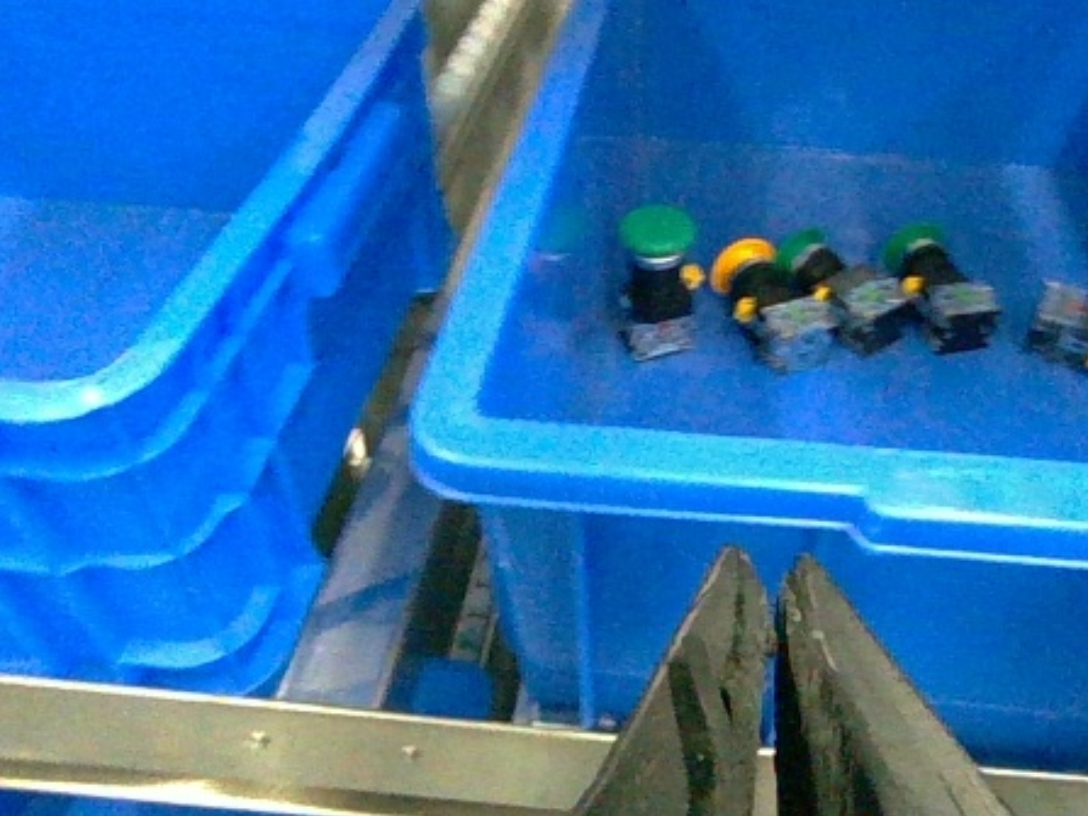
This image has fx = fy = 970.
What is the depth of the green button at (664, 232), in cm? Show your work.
Actual span ≈ 3.9 cm
Opposite edges: (621, 232), (694, 232)
Apparent span = 694 − 621 = 73 px
Depth = focal length × actual span / apparent span = 970 × 3.9 / 73 = 51.8 cm
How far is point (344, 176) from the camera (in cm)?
38.6
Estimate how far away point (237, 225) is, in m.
0.334
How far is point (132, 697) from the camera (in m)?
0.326
